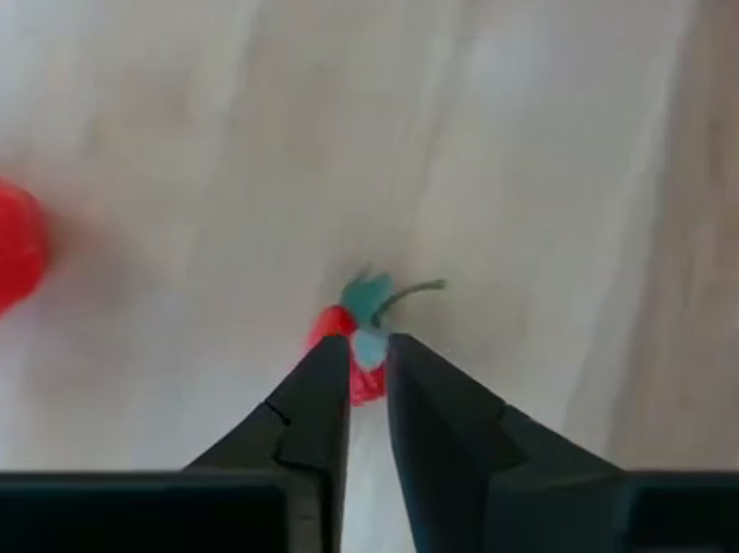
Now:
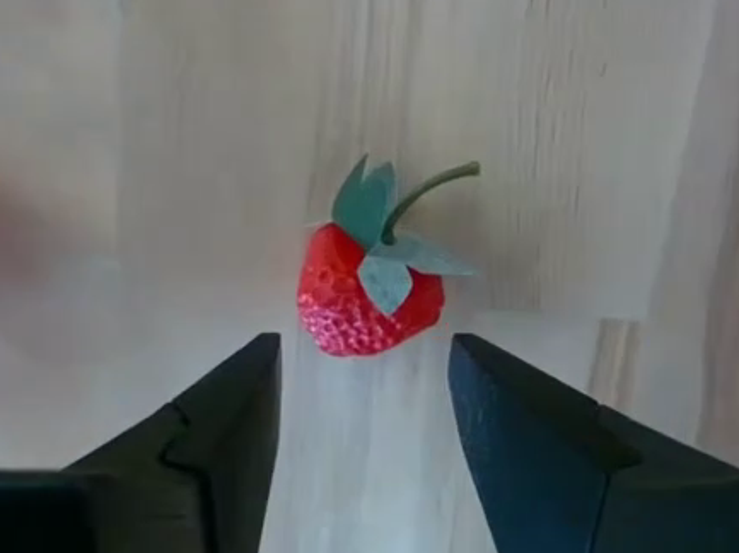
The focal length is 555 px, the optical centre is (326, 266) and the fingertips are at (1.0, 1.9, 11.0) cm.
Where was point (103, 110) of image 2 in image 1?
[193, 190]
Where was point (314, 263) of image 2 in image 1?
[320, 329]
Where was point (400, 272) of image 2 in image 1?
[380, 345]
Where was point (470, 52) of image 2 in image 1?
[458, 201]
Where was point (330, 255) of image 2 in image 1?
[333, 325]
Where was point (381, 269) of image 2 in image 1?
[367, 340]
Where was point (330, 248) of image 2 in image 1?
[333, 321]
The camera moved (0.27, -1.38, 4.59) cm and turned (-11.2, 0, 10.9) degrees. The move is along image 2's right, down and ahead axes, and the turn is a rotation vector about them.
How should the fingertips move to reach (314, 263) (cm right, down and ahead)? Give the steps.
Match in image 1: (320, 329)
Lens distortion: small
Corrected for the turn = (320, 329) rotated by (11.2, 0, -10.9) degrees = (322, 221)
Shift in y = 221 − 263 = -42 px
Pixels from centre = 221 − 266 = -45 px
Depth = (focal length × move down − pixels from centre × move ahead) / shift = (555 × (-1.38) − (-45) × 4.59) / (-42) = (-765.9 − (-206.55)) / (-42) = -559.35 / (-42) = 13.3 cm
Right of the camera = (x − centre x) × depth / focal length = (314 − 326) × 13.3 / 555 = -0.3 cm
Down from the camera = (y − centre y) × depth / focal length = (263 − 266) × 13.3 / 555 = -0.1 cm
From the fingertips = (right, down, depth) − fingertips = (-0.3, -0.1, 13.3) − (1.0, 1.9, 11.0) = (-1.3, -2.0, 2.3) cm
Between the fingers? no
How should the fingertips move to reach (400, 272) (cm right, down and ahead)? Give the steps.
Match in image 1: (380, 345)
Lens distortion: small
Corrected for the turn = (380, 345) rotated by (11.2, 0, -10.9) degrees = (383, 225)
Shift in y = 225 − 272 = -47 px
Pixels from centre = 225 − 266 = -41 px
Depth = (focal length × move down − pixels from centre × move ahead) / shift = (555 × (-1.38) − (-41) × 4.59) / (-47) = (-765.9 − (-188.19)) / (-47) = -577.71 / (-47) = 12.3 cm
Right of the camera = (x − centre x) × depth / focal length = (400 − 326) × 12.3 / 555 = 1.6 cm
Down from the camera = (y − centre y) × depth / focal length = (272 − 266) × 12.3 / 555 = 0.1 cm
From the fingertips = (right, down, depth) − fingertips = (1.6, 0.1, 12.3) − (1.0, 1.9, 11.0) = (0.6, -1.8, 1.3) cm
Between the fingers? no
